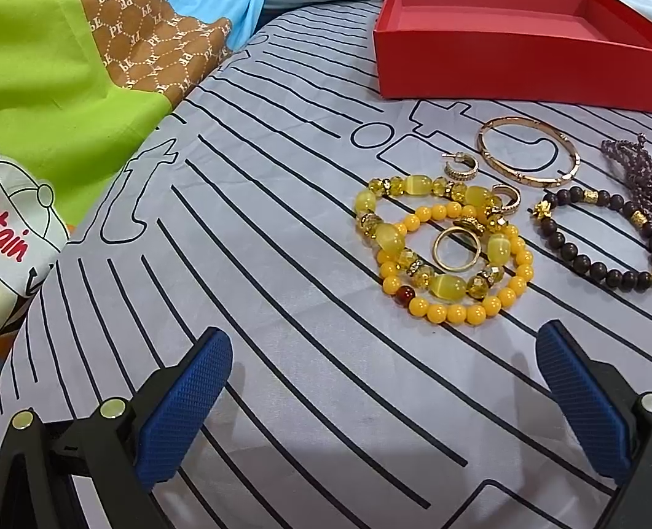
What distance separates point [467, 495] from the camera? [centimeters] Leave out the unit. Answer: 10.0
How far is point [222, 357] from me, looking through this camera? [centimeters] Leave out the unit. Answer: 12.0
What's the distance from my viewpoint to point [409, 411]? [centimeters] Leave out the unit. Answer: 12.3
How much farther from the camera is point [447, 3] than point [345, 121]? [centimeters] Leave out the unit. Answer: 11.8
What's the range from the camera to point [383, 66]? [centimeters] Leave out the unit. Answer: 21.6
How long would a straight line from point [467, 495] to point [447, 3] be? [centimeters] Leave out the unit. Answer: 46.3
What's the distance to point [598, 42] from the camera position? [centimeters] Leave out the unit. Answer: 15.7
